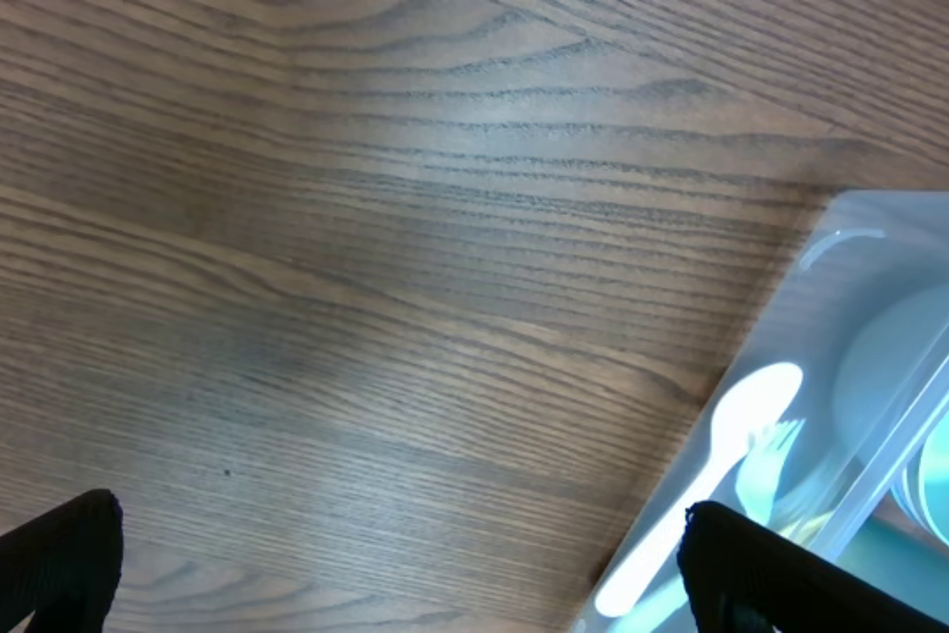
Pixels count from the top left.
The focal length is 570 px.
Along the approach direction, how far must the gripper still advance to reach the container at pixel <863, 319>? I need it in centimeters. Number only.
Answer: 17.1
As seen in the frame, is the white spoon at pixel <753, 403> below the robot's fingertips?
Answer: no
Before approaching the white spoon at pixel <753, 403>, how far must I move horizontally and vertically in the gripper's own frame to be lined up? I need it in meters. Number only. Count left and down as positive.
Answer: -0.165, 0.083
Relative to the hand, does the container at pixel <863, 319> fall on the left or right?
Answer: right
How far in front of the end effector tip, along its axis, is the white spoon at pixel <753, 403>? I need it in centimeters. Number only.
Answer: 15.4
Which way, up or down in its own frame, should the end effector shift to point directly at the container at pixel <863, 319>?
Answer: down
